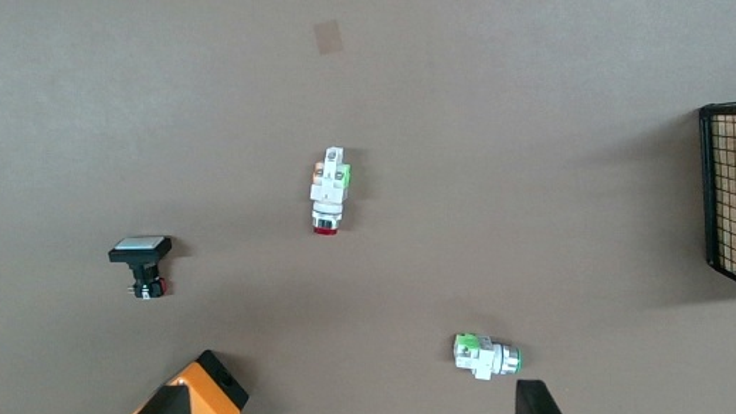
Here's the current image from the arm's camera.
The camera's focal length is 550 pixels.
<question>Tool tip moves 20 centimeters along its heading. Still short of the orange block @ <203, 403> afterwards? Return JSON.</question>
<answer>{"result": true}</answer>
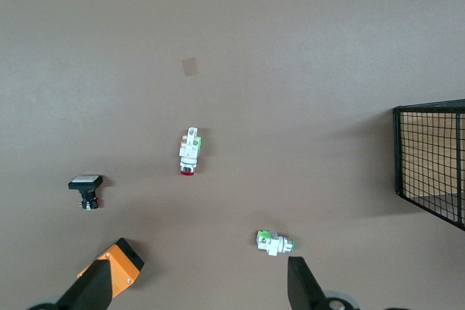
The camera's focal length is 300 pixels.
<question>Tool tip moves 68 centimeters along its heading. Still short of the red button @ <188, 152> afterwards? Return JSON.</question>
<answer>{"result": false}</answer>
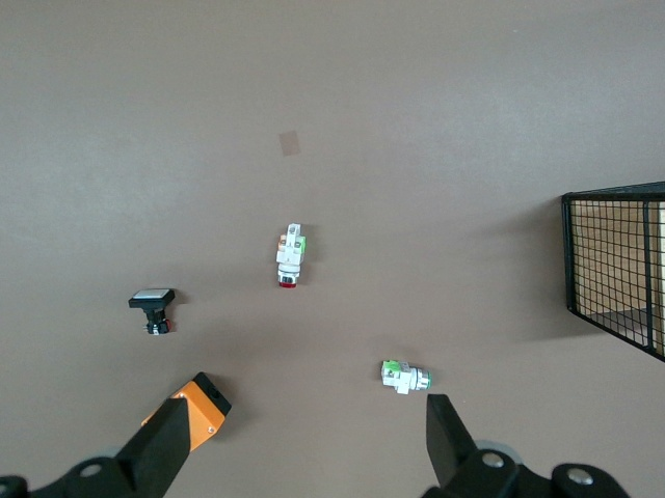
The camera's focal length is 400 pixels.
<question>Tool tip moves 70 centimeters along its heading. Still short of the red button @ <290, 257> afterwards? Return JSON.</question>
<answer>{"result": false}</answer>
